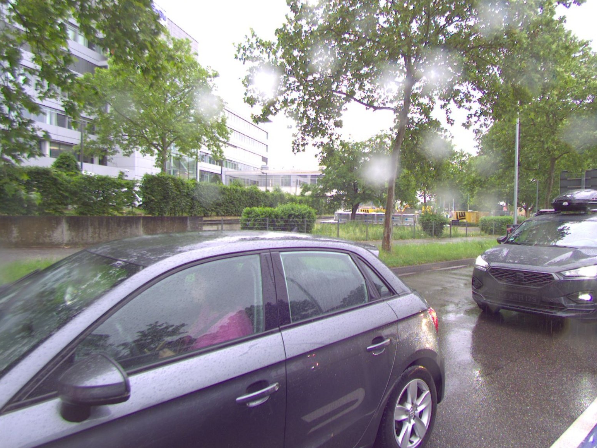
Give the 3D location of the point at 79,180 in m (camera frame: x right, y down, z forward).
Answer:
(-8.78, -1.68, 15.79)

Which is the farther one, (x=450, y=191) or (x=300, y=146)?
(x=450, y=191)

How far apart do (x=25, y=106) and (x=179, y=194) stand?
11.0 meters

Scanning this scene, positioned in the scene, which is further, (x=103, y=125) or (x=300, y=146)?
(x=103, y=125)

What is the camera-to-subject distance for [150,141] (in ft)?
102

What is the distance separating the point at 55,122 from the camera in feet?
158

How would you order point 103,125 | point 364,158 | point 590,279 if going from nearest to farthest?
point 590,279 < point 103,125 < point 364,158

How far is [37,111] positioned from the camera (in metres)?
7.90

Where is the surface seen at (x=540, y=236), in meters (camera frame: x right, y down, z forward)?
(4.73, 0.23, 7.29)

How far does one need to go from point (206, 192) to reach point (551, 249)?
60.0 ft

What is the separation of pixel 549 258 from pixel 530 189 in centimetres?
4569

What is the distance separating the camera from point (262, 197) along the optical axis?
2934 cm

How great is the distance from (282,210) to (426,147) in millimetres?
8789

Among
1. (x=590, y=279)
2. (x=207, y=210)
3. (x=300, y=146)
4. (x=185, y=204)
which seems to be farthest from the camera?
(x=207, y=210)

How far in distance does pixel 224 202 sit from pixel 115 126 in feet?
41.9

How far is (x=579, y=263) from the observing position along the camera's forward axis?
16.1 feet

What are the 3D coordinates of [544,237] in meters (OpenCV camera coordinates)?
(4.73, 0.25, 7.19)

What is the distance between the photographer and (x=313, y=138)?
587 inches

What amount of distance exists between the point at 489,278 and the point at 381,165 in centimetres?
1334

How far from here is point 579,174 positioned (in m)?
26.2

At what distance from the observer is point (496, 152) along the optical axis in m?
23.0

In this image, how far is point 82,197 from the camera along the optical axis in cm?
1588

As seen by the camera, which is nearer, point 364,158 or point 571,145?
point 571,145
